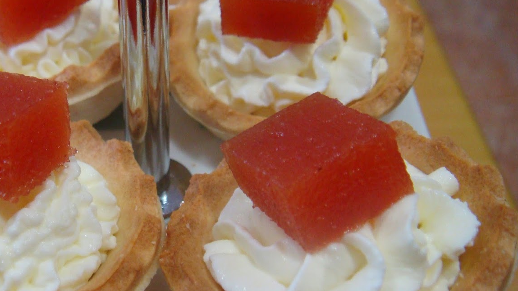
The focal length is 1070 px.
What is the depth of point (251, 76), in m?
0.200
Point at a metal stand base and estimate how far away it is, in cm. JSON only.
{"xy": [173, 187], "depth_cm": 19.5}
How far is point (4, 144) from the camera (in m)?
0.158
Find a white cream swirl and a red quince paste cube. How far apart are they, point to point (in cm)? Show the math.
White cream swirl: at (346, 265), depth ≈ 15.9 cm
Red quince paste cube: at (319, 169), depth ≈ 15.7 cm
Difference across the image ≈ 1.5 cm
Depth difference = 15.9 - 15.7 = 0.2 cm
Total distance = sqrt(difference across the image^2 + depth difference^2) = sqrt(1.5^2 + 0.2^2) = 1.5 cm
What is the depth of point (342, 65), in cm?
19.9
